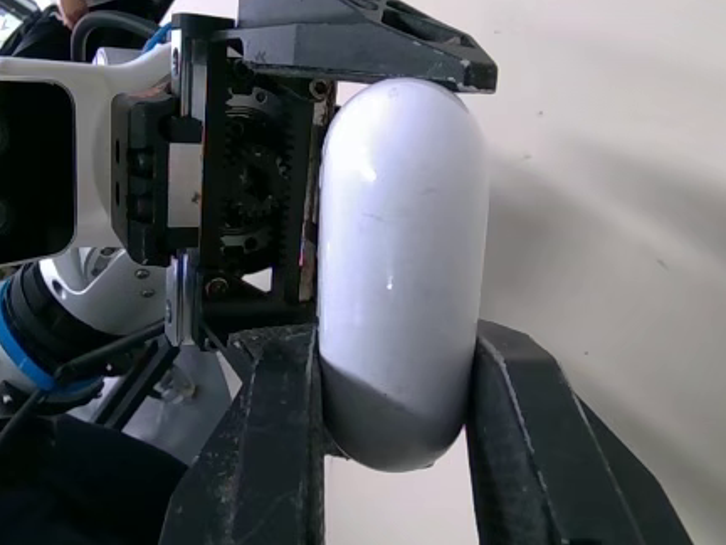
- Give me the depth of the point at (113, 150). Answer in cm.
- 16.1 centimetres
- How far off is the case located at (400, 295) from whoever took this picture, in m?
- 0.078 metres
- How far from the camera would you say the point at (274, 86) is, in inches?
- 6.0 inches
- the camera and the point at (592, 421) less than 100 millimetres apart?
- yes
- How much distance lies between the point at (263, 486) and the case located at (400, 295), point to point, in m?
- 0.027 metres
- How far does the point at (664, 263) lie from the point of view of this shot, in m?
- 0.197 metres
